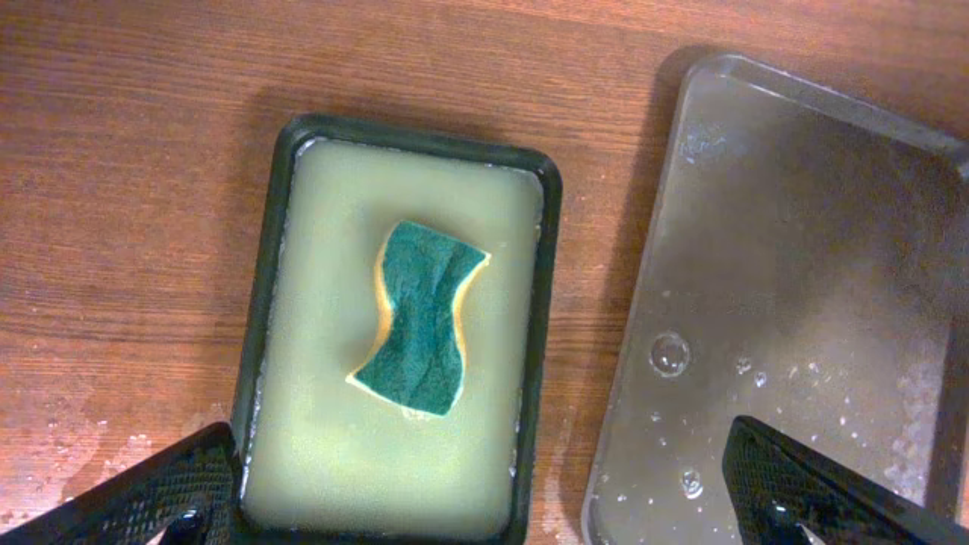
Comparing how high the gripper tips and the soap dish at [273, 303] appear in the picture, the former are lower.
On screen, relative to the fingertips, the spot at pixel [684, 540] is lower.
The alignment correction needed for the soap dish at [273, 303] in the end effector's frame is 14.5 centimetres to the left and 9.3 centimetres down.
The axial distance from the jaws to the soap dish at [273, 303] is 21.9 centimetres.
